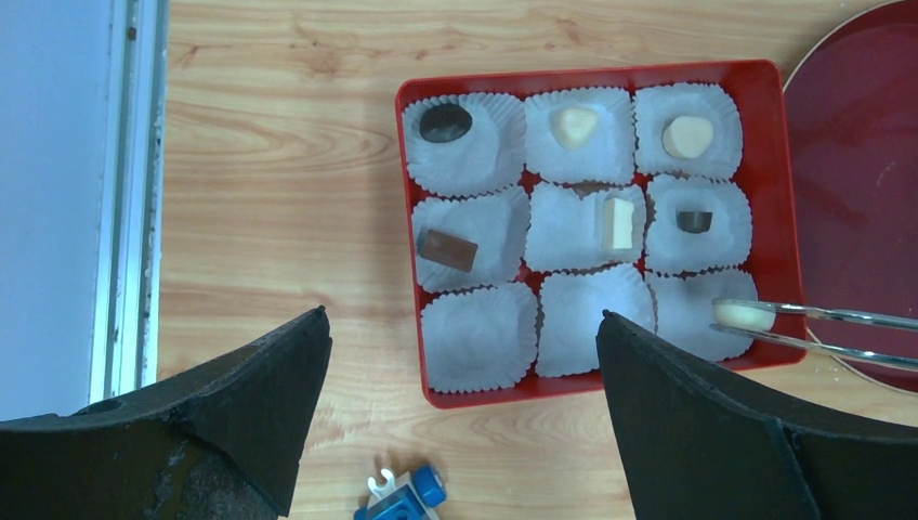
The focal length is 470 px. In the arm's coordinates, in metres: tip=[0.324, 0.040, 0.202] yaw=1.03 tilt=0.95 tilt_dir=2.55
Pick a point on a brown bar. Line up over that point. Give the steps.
Brown bar: at (447, 249)
Going straight down, the gripper lands at: (447, 304)
Gap right in the image ≈ 0.000 m
Gap up in the image ≈ 0.037 m
Image right, in the arm's axes = (cos(yaw), sin(yaw)) = (cos(1.03), sin(1.03)) = (0.515, 0.857)
Image up, in the arm's axes = (-sin(yaw), cos(yaw)) = (-0.857, 0.515)
Move = gap right · image right + gap up · image up = 0.000 · (0.515, 0.857) + 0.037 · (-0.857, 0.515) = (-0.032, 0.019) m
Target = tip + move = (0.324, 0.040) + (-0.032, 0.019) = (0.292, 0.059) m
Distance to move = √((-0.032)² + 0.019²) = 0.037 m
Lined up already (within 0.02 m)? 0.037 ≥ 0.02, so no
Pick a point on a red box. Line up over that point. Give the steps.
Red box: at (747, 78)
Going straight down, the gripper lands at: (447, 304)
Gap right in the image ≈ 0.205 m
Gap up in the image ≈ 0.157 m
Image right, in the arm's axes = (cos(yaw), sin(yaw)) = (cos(1.03), sin(1.03)) = (0.515, 0.857)
Image up, in the arm's axes = (-sin(yaw), cos(yaw)) = (-0.857, 0.515)
Move = gap right · image right + gap up · image up = 0.205 · (0.515, 0.857) + 0.157 · (-0.857, 0.515) = (-0.029, 0.257) m
Target = tip + move = (0.324, 0.040) + (-0.029, 0.257) = (0.295, 0.297) m
Distance to move = √((-0.029)² + 0.257²) = 0.259 m
Lined up already (within 0.02 m)? 0.259 ≥ 0.02, so no
